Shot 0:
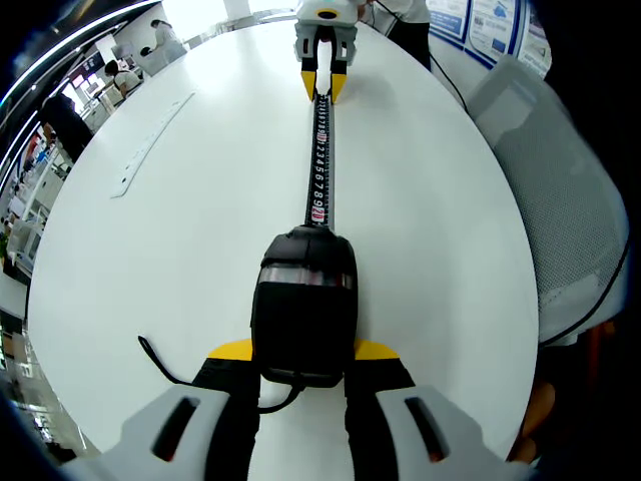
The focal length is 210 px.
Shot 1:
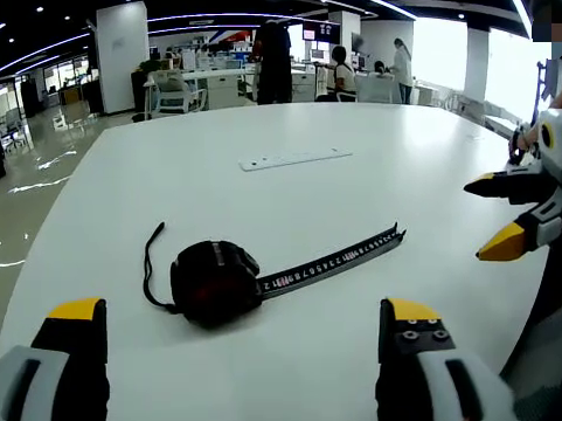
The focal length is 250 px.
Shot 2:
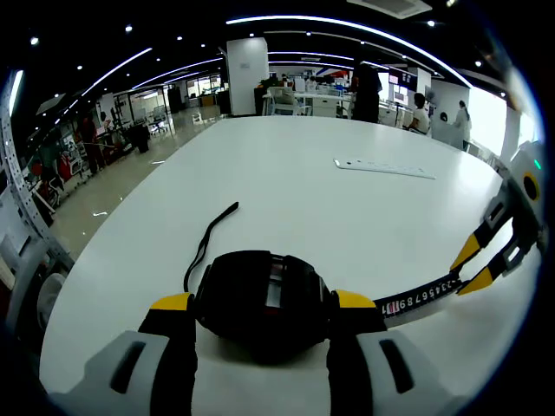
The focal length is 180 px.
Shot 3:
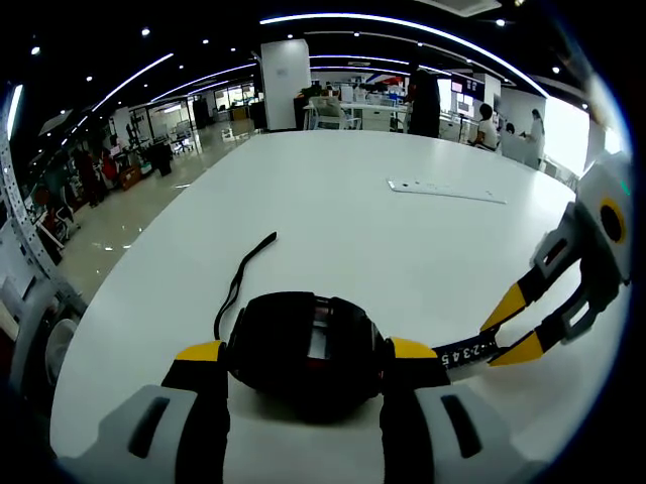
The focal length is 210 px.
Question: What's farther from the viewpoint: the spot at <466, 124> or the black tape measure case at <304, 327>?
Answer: spot at <466, 124>

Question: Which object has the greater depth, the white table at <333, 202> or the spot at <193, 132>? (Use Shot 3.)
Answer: spot at <193, 132>

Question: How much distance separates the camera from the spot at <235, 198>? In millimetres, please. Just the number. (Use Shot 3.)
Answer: 353

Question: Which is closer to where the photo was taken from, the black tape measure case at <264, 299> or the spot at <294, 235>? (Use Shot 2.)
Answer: black tape measure case at <264, 299>

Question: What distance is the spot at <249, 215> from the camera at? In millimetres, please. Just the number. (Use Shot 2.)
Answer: 247

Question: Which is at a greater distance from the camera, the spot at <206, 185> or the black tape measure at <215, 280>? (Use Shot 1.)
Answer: spot at <206, 185>

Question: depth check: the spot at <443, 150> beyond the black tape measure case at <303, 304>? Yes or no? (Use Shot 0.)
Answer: yes

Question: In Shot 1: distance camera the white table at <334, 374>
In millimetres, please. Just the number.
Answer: 197

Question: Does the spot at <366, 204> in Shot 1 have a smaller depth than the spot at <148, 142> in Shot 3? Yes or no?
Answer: yes

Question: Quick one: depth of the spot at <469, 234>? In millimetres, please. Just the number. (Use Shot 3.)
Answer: 248

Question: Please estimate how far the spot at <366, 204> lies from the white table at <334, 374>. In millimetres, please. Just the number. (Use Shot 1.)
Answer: 309

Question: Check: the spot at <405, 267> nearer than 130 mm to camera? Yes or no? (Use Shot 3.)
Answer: no

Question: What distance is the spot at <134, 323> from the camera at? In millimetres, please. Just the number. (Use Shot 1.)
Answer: 218

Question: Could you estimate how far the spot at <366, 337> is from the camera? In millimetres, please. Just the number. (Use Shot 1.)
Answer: 230

